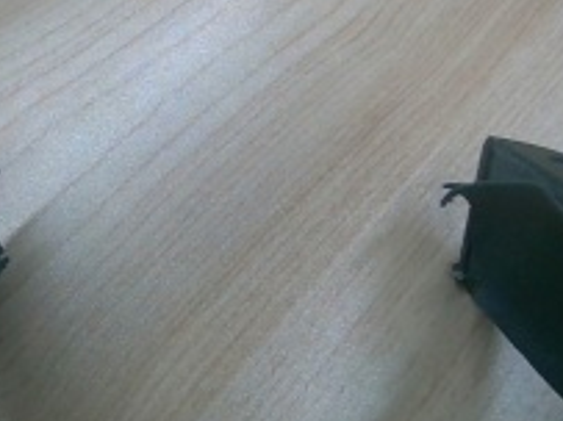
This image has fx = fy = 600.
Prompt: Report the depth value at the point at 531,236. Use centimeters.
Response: approximately 8.2 cm

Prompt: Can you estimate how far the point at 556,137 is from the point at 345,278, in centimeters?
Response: approximately 5.2 cm

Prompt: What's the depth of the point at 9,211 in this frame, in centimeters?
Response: approximately 10.2 cm

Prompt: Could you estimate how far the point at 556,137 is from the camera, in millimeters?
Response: approximately 124 mm

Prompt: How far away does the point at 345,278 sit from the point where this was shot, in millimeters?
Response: approximately 107 mm

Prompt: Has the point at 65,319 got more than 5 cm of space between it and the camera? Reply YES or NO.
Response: YES

